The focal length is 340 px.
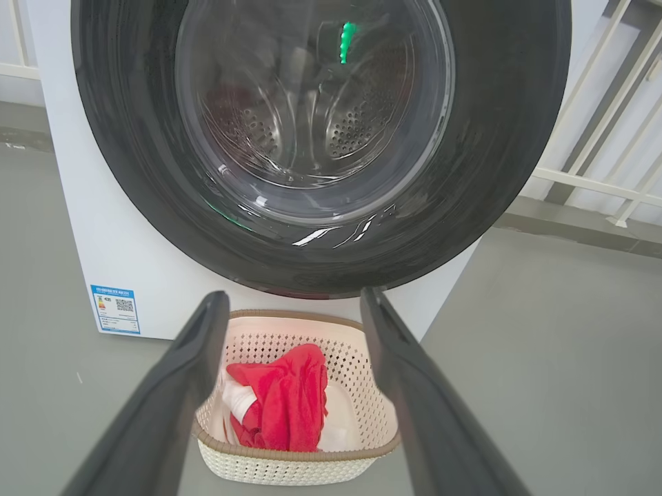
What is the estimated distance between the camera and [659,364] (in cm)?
95.5

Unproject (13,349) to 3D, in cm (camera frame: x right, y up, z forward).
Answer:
(-56.6, -18.1, 52.7)

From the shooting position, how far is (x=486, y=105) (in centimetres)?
36.6

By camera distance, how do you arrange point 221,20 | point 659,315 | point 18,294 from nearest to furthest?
point 221,20, point 18,294, point 659,315

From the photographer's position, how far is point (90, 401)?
49.2cm

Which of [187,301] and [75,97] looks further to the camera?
[187,301]

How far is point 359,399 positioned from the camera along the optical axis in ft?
1.91

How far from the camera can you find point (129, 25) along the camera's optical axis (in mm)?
321

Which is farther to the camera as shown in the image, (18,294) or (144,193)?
(18,294)

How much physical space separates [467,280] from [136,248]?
94.8 centimetres

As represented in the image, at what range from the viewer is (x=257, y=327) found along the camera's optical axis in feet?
1.85

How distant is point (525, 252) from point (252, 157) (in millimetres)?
1284

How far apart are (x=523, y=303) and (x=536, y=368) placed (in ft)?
0.91

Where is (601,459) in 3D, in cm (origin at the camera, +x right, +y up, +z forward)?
(53.7, -41.9, 64.4)

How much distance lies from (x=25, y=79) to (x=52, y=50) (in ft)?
4.40

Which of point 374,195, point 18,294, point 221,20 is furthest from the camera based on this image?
point 18,294

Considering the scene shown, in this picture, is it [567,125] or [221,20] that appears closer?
[221,20]

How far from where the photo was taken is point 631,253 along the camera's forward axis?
1.65m

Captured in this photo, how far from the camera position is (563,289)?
1.19 metres

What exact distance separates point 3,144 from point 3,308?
93.6cm

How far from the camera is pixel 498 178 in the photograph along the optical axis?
38.2 centimetres

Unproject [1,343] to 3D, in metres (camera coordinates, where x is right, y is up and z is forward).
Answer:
(-0.595, -0.172, 0.531)

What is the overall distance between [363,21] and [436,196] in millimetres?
217
